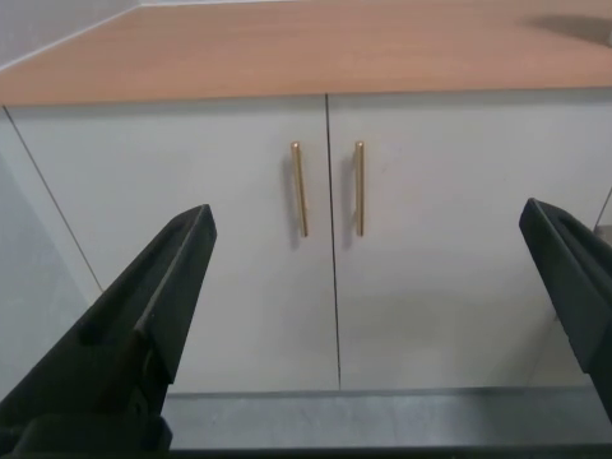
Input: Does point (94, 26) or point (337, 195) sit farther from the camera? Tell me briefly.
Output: point (94, 26)
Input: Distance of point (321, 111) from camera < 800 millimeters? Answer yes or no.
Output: Yes.
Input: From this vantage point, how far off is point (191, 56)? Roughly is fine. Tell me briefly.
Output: 618 millimeters, roughly.
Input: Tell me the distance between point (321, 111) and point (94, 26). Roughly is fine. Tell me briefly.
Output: Just about 536 millimeters.
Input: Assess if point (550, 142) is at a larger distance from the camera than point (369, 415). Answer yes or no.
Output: No.
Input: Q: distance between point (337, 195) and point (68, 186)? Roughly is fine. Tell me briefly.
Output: approx 386 millimeters
